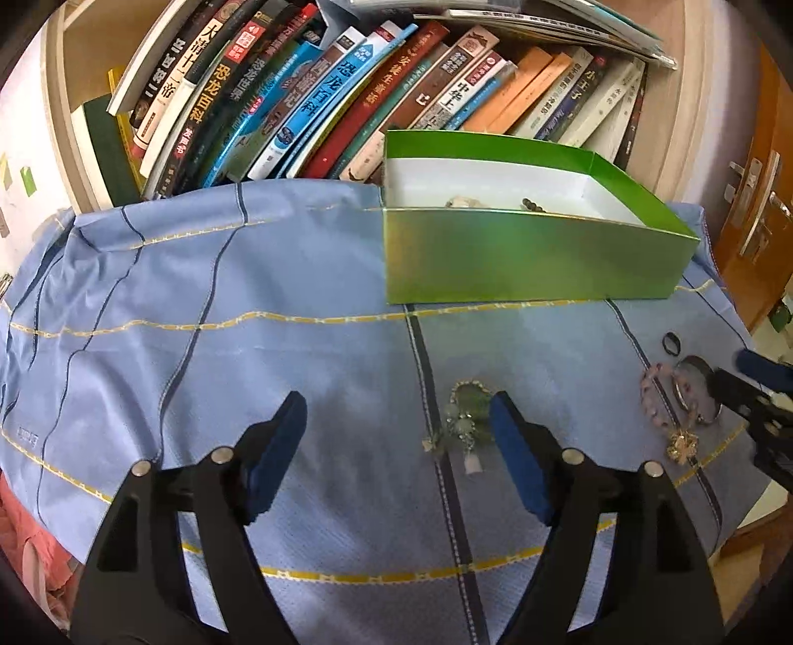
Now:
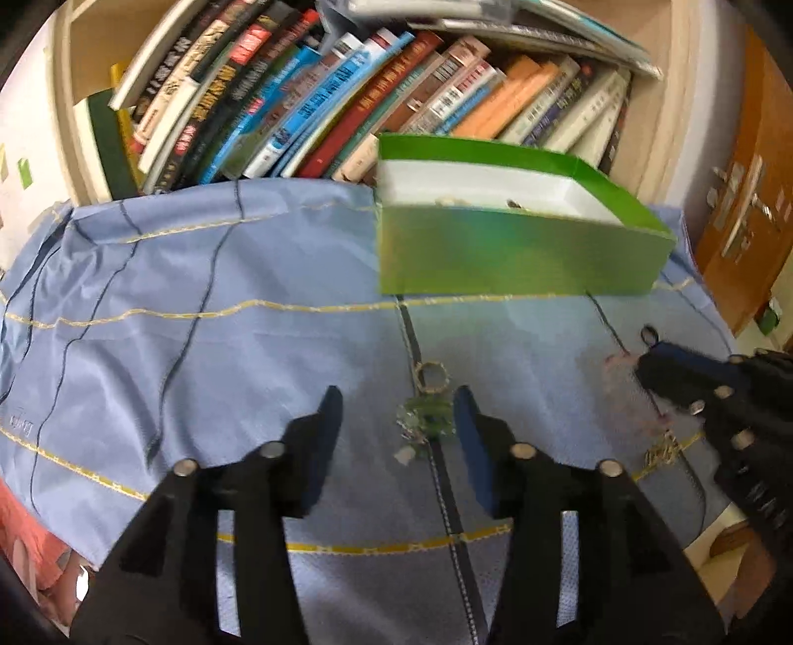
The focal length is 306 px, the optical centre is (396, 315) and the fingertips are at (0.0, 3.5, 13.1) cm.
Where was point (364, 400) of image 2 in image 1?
[371, 419]
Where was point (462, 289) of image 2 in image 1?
[476, 296]
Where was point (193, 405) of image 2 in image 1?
[193, 423]
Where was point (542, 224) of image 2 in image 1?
[559, 225]
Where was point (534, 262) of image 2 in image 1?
[551, 266]
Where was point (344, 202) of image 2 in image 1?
[351, 203]
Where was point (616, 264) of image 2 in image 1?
[637, 267]
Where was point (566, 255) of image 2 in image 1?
[584, 258]
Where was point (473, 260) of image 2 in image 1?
[486, 265]
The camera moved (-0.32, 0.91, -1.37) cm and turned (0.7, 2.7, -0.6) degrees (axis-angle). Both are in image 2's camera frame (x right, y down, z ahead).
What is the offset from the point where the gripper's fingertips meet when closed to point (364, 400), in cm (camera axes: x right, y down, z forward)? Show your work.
Same point in image 1: (371, 419)
Lens distortion: too large to triangulate
Depth ≈ 16.4 cm
Right of the camera ≈ -1.8 cm
Down from the camera ≈ 4.7 cm
Offset = (right, down, depth) − fingertips = (-1.8, 4.7, 16.4) − (0.0, 3.5, 13.1) = (-1.8, 1.2, 3.3) cm
If I closed now, would that point be between the fingertips? no
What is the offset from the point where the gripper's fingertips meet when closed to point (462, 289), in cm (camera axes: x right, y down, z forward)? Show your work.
Same point in image 1: (476, 296)
Lens distortion: small
Without the rotation = (476, 296) rotated by (-0.7, -2.7, 0.6) degrees = (461, 301)
Shift in y = 301 − 289 = 12 px
Pixels from centre = 301 − 315 = -14 px
Depth = (focal length × move down − pixels from centre × move ahead) / shift = (306 × 0.91 − (-14) × (-1.37)) / 12 = (278.46 − 19.18) / 12 = 259.28 / 12 = 21.6 cm
Right of the camera = (x − centre x) × depth / focal length = (462 − 396) × 21.6 / 306 = 4.7 cm
Down from the camera = (y − centre y) × depth / focal length = (289 − 315) × 21.6 / 306 = -1.8 cm
Offset = (right, down, depth) − fingertips = (4.7, -1.8, 21.6) − (0.0, 3.5, 13.1) = (4.7, -5.3, 8.5) cm
If I closed now, would that point be between the fingertips? no
